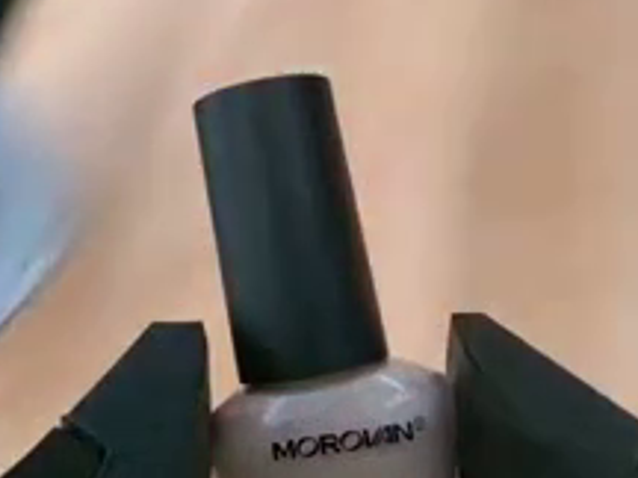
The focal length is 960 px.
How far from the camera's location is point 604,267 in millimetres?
288

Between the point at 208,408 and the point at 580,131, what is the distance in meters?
0.264

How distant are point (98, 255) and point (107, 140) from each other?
7.2 centimetres

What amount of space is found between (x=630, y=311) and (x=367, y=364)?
0.201 meters

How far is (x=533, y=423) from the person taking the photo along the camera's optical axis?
80 mm

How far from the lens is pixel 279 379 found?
92 mm

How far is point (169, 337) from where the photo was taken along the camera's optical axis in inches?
3.75

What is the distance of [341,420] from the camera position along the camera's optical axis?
0.090 m

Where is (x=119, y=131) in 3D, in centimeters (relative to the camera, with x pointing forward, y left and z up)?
(45.3, 9.6, 5.2)

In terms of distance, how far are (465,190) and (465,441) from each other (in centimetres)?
24.3

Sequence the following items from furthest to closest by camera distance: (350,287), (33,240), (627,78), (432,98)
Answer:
(33,240), (432,98), (627,78), (350,287)

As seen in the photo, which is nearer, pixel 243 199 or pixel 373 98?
pixel 243 199

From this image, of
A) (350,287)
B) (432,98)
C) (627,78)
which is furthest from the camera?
(432,98)

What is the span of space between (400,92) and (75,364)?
166 mm

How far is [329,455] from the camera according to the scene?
89 mm

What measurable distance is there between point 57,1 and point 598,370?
1.376ft

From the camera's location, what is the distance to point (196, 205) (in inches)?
15.45

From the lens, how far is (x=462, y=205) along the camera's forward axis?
0.326 m

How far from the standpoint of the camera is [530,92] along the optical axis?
341 millimetres

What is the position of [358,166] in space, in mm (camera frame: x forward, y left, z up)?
(362, -14, 28)

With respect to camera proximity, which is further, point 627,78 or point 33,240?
point 33,240

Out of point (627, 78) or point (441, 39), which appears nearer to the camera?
point (627, 78)

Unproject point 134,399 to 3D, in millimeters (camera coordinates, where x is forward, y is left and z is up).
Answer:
(81, 16, -14)
